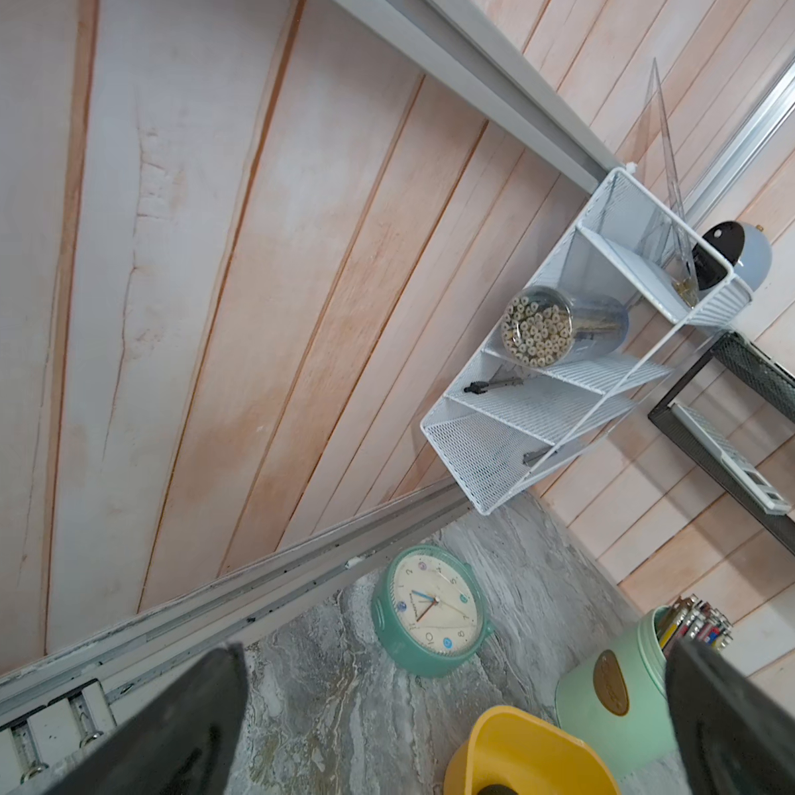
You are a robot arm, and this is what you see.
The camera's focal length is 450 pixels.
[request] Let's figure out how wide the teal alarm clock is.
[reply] roughly 5.0 in
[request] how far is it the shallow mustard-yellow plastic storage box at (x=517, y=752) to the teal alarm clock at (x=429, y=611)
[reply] I get 5.5 in.
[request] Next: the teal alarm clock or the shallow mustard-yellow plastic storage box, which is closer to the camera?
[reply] I'd say the shallow mustard-yellow plastic storage box.
